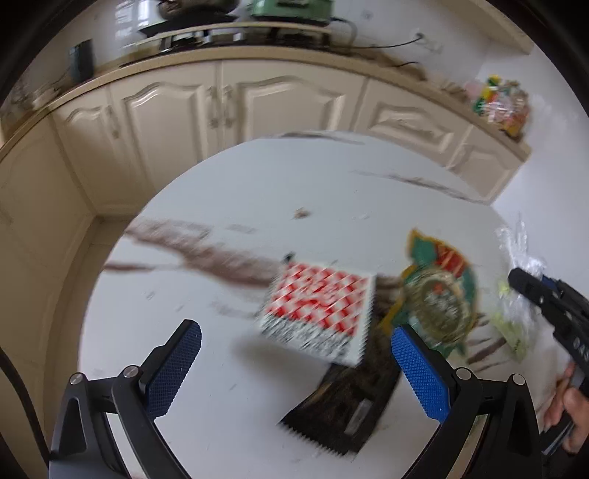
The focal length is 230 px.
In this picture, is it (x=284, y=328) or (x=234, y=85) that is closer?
(x=284, y=328)

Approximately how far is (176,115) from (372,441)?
2.758ft

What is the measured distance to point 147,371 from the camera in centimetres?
7.1

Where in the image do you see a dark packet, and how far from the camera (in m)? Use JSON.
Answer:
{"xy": [342, 401], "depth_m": 0.148}

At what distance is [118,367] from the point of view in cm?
13.4

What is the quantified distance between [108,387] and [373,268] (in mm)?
215

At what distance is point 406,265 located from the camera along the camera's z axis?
22.0cm

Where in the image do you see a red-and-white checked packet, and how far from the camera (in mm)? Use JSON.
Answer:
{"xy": [316, 306], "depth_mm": 187}

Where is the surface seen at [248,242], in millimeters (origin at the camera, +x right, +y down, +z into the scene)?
(-39, -16, 212)

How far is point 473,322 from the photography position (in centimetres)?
19.3

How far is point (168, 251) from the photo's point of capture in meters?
0.20

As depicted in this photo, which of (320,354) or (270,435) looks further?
(320,354)

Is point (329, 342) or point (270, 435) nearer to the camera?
point (270, 435)

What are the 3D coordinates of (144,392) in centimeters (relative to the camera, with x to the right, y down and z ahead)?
(-5.2, 4.7, 6.3)

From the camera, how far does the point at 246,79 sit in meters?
0.51

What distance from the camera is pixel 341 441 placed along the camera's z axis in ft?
0.43

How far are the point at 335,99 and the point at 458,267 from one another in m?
0.58

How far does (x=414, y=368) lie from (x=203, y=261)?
0.17 m

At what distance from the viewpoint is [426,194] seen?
297 millimetres
